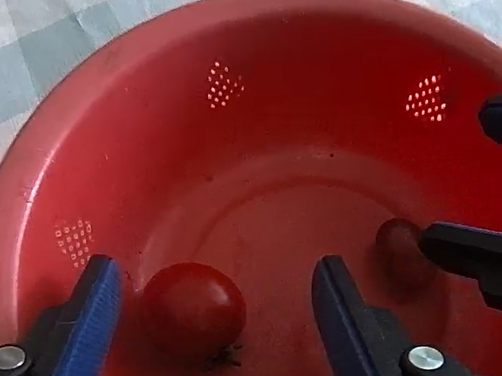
Prompt: Confirm or deny: the round red tomato @ (194, 309) is wider than 5 centimeters. (Y/N)
Response: N

Prompt: Measure how far the round red tomato @ (194, 309) and the small dark red fruit @ (397, 247) are from each other. Answer in cm.
Response: 7.3 centimeters

Prompt: How far is the perforated red plastic bowl @ (305, 20) from me, looking through this camera, in cm?
Response: 16.3 centimeters

Prompt: Which is farther from the spot the photo was taken from, the round red tomato @ (194, 309) or the small dark red fruit @ (397, 247)?
Response: the small dark red fruit

